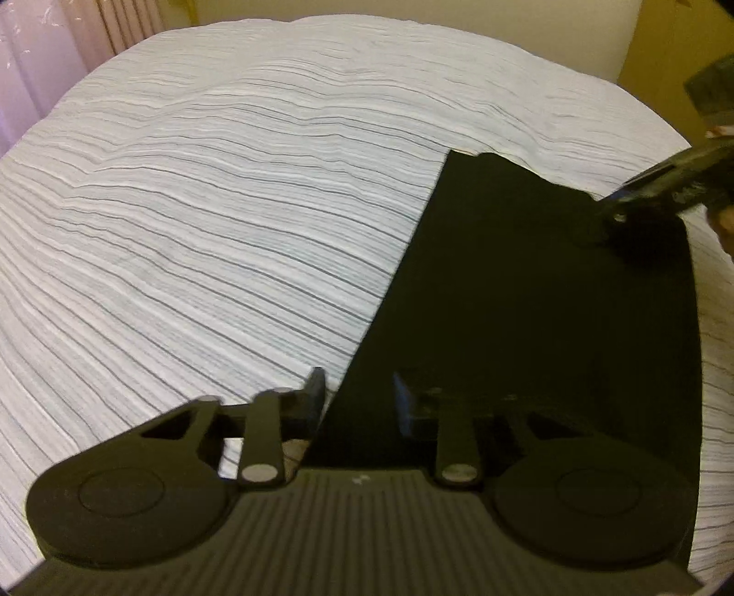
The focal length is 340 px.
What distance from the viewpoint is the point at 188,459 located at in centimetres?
6.4

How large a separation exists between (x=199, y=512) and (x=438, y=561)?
43mm

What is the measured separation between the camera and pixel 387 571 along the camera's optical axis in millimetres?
42

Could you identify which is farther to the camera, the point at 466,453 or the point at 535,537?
the point at 466,453

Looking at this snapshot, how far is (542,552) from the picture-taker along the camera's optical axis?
4.0 centimetres

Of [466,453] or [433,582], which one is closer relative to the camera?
[433,582]

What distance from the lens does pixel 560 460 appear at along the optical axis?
6.3 centimetres

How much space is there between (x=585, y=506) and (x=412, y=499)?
0.116ft

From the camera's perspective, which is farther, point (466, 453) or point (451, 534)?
point (466, 453)

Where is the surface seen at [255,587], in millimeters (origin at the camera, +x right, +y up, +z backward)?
(-16, -41, -36)

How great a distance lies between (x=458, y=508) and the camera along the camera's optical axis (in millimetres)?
56

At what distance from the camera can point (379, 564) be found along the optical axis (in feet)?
0.142

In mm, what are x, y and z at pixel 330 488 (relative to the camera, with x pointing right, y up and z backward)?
(-7, -37, -62)

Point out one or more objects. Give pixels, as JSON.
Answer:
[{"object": "striped white bedspread", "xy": [207, 206]}, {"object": "black garment", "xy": [528, 284]}, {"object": "yellowish wall", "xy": [596, 31]}]

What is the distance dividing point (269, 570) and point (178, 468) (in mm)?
34

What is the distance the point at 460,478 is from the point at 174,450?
66mm

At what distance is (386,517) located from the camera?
5.4 cm

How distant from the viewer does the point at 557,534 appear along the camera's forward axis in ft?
0.140
